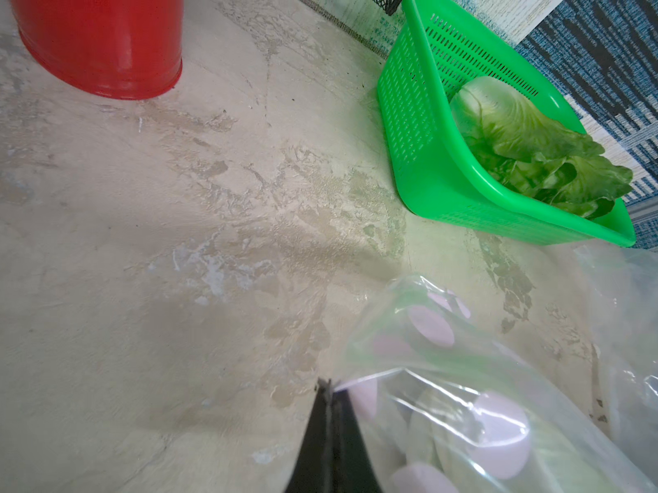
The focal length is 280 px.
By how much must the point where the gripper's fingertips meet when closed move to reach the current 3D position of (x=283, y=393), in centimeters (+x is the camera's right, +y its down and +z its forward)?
(-3.0, 3.7, 7.7)

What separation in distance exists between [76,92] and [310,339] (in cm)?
21.1

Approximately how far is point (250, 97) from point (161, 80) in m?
0.07

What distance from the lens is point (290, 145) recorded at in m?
0.24

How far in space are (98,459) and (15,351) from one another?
0.06 m

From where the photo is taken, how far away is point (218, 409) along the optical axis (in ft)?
0.51

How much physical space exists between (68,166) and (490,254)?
40.1 centimetres

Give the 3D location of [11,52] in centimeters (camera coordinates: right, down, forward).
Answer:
(-18.9, -10.9, 16.5)

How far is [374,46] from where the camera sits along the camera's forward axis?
0.40m

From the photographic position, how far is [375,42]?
1.295 feet

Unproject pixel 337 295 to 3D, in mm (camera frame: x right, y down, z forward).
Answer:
(7, 35, 215)

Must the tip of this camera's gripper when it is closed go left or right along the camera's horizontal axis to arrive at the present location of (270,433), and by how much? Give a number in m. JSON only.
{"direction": "left", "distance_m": 0.035}

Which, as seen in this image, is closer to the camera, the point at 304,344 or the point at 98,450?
the point at 98,450

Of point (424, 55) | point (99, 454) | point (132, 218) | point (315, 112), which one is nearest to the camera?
point (99, 454)

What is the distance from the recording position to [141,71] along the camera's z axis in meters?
0.18

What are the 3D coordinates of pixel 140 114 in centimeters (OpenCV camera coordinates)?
(-12.8, -8.5, 18.9)

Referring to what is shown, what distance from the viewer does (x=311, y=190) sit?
0.24 m

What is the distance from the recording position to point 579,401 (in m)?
0.33

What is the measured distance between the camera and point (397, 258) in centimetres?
26.1

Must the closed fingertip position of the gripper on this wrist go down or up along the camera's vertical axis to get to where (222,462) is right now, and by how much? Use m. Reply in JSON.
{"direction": "down", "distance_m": 0.057}

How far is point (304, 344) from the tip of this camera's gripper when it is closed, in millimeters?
96

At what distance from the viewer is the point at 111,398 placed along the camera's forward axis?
0.445 feet

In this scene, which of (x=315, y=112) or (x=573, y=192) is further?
(x=573, y=192)

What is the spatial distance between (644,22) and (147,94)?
0.61m

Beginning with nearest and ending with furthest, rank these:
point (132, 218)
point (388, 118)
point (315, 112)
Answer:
point (132, 218) → point (315, 112) → point (388, 118)

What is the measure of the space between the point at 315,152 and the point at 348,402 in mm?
215

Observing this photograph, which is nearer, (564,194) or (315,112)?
(315,112)
